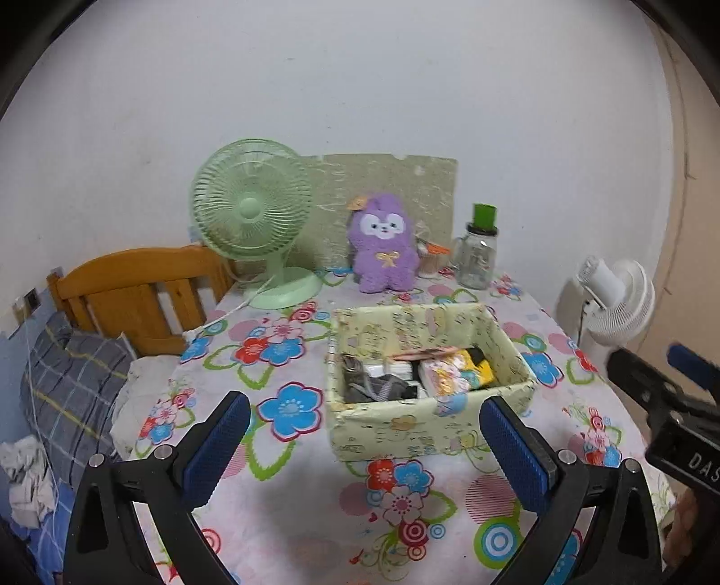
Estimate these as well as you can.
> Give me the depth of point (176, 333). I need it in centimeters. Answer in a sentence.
The camera depth at point (176, 333) is 75.1 cm.
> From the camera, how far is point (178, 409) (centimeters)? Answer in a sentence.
From the lens, point (178, 409) is about 30.4 cm away.
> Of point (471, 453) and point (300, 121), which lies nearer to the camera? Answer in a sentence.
Checking point (471, 453) against point (300, 121), the one with less depth is point (471, 453).
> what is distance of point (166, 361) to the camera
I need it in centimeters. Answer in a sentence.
From the viewpoint of this photo, point (166, 361) is 50.8 cm away.
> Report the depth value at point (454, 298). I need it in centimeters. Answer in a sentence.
The estimated depth of point (454, 298) from the camera is 55.2 cm.
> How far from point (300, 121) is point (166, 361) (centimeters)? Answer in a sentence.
distance from point (166, 361) to point (300, 121) is roughly 61.8 cm
